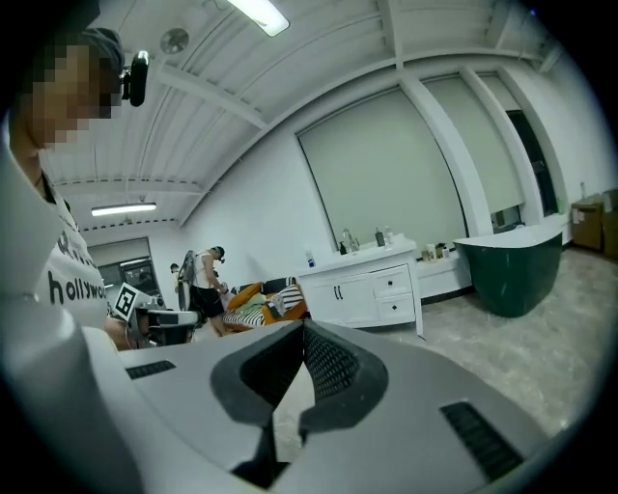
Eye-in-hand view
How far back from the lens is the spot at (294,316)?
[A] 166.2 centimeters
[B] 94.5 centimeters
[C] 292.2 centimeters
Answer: A
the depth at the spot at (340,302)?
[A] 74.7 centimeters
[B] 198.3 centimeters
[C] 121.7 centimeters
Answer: C
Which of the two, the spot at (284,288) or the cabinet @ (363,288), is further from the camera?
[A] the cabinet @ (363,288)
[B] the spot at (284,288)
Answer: B
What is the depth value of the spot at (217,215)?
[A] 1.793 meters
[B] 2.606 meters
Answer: B
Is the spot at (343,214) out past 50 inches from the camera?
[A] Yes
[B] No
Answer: A
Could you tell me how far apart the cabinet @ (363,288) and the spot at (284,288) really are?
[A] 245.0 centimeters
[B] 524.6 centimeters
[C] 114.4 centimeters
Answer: C
